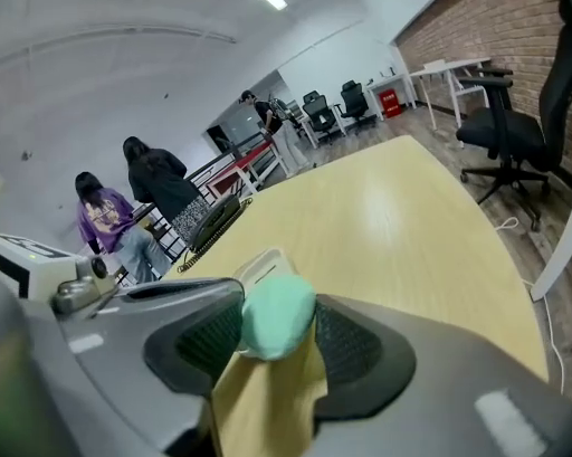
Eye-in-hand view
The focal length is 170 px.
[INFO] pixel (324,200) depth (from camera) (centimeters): 27.5
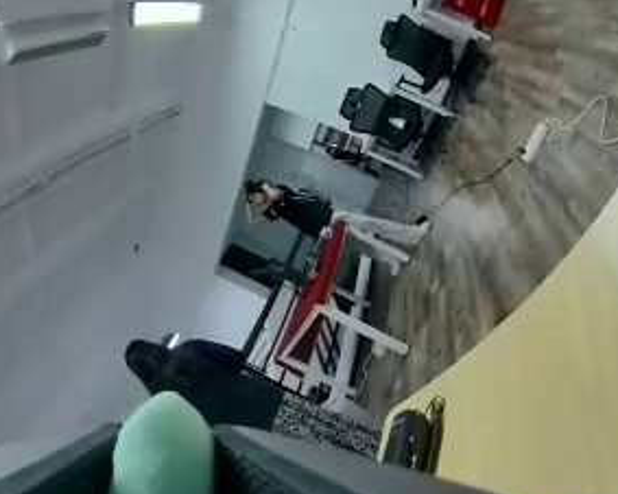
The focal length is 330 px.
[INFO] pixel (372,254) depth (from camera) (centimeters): 334.5
